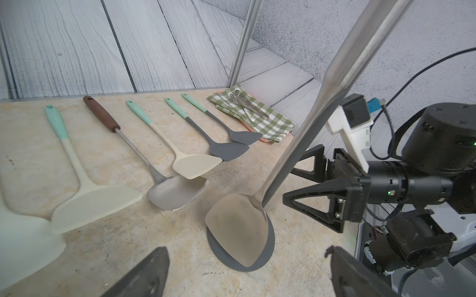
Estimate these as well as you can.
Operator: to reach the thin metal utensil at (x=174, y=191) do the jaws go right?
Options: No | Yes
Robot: No
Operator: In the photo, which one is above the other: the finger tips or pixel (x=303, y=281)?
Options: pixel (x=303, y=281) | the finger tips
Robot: the finger tips
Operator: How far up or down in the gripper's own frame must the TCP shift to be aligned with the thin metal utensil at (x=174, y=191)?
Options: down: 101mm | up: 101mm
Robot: down: 101mm
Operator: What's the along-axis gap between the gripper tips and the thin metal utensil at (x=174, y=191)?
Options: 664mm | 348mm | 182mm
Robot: 182mm
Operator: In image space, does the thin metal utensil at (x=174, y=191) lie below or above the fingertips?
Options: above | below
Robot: above
